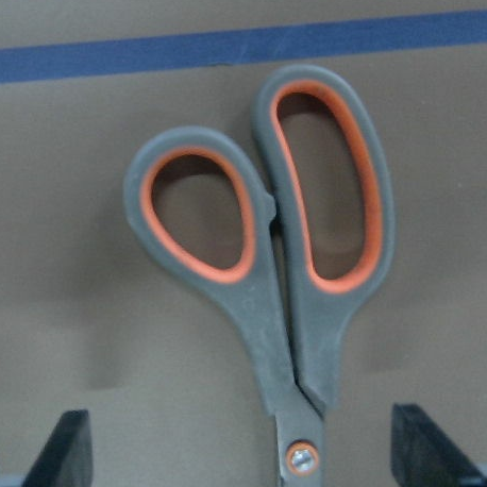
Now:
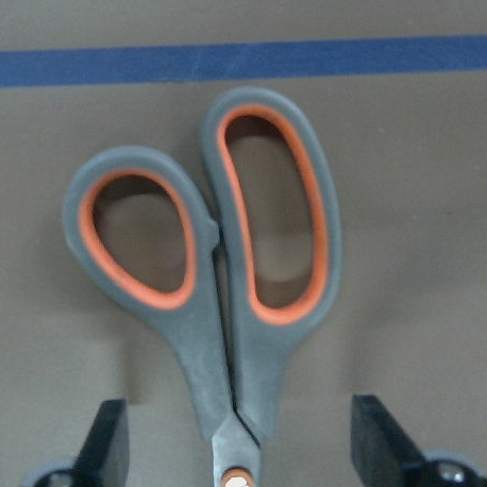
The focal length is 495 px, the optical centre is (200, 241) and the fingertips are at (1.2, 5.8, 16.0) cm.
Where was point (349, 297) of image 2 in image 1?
[402, 264]
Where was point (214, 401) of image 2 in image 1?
[277, 373]
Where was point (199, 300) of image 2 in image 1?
[259, 272]
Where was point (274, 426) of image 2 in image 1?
[336, 397]
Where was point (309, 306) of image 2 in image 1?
[366, 274]
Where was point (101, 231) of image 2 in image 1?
[159, 211]
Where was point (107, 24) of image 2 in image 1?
[158, 14]
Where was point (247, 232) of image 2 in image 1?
[302, 204]
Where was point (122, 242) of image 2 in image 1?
[180, 221]
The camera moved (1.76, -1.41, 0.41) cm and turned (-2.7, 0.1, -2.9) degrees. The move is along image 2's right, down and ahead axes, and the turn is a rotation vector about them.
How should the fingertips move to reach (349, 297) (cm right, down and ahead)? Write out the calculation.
Match in image 1: (402, 264)
Lens distortion: small
Corrected for the turn = (402, 264) rotated by (2.7, -0.1, 2.9) degrees = (400, 251)
Shift in x = 400 - 349 = 51 px
Pixels from centre = 400 - 200 = 200 px
Depth = (focal length × move right - pixels from centre × move ahead) / shift = (495 × 1.76 - 200 × 0.41) / 51 = (871.2 - 82) / 51 = 789.2 / 51 = 15.5 cm
Right of the camera = (x - centre x) × depth / focal length = (349 - 200) × 15.5 / 495 = 4.7 cm
Down from the camera = (y - centre y) × depth / focal length = (297 - 241) × 15.5 / 495 = 1.8 cm
From the fingertips = (right, down, depth) - fingertips = (4.7, 1.8, 15.5) - (1.2, 5.8, 16.0) = (3.5, -4.0, -0.5) cm
Between the fingers? no
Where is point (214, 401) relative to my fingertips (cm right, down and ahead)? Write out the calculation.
Match in image 1: (277, 373)
Lens distortion: small
Corrected for the turn = (277, 373) rotated by (2.7, -0.1, 2.9) degrees = (269, 352)
Shift in x = 269 - 214 = 55 px
Pixels from centre = 269 - 200 = 69 px
Depth = (focal length × move right - pixels from centre × move ahead) / shift = (495 × 1.76 - 69 × 0.41) / 55 = (871.2 - 28.29) / 55 = 842.91 / 55 = 15.3 cm
Right of the camera = (x - centre x) × depth / focal length = (214 - 200) × 15.3 / 495 = 0.4 cm
Down from the camera = (y - centre y) × depth / focal length = (401 - 241) × 15.3 / 495 = 4.9 cm
From the fingertips = (right, down, depth) - fingertips = (0.4, 4.9, 15.3) - (1.2, 5.8, 16.0) = (-0.8, -0.9, -0.7) cm
Between the fingers? yes
